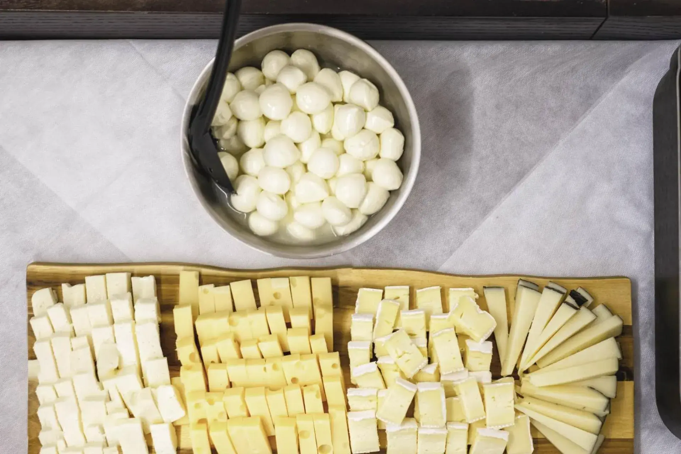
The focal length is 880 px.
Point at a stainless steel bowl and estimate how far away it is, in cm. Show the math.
Pixel: (327, 56)
Edges: (260, 250), (352, 36)
Apparent size = √((352 - 260)² + (250 - 36)²) = 233 px
Physical size ≈ 19.5 cm
Depth = focal length × physical size / apparent size = 880 × 19.5 / 233 = 73.6 cm
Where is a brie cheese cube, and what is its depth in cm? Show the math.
Pixel: (396, 402)
Edges: (385, 423), (408, 382)
Apparent size = √((408 - 385)² + (423 - 382)²) = 47 px
Physical size ≈ 4.1 cm
Depth = focal length × physical size / apparent size = 880 × 4.1 / 47 = 76.8 cm
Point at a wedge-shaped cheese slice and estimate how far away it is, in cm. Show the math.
Pixel: (567, 396)
Edges: (520, 387), (608, 403)
Apparent size = √((608 - 520)² + (403 - 387)²) = 89 px
Physical size ≈ 7.8 cm
Depth = focal length × physical size / apparent size = 880 × 7.8 / 89 = 77.1 cm
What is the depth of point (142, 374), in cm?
78.7
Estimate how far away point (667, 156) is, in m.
0.793
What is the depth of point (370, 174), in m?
0.751
